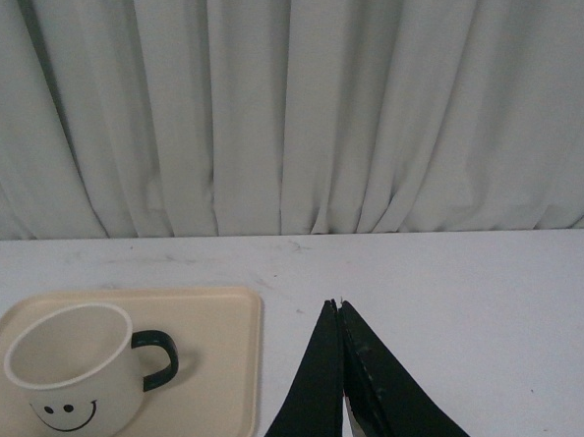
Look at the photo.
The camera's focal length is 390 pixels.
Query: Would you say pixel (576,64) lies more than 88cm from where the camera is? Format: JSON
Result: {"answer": false}
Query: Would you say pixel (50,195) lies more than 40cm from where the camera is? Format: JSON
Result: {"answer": true}
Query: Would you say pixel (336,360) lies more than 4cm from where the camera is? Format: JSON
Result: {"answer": true}
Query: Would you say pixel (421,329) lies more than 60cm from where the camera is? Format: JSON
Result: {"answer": false}
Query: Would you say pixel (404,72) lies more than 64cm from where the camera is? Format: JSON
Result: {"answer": false}
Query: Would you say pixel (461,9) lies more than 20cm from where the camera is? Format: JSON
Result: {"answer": true}
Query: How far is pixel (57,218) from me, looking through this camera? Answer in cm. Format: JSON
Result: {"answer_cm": 59.3}
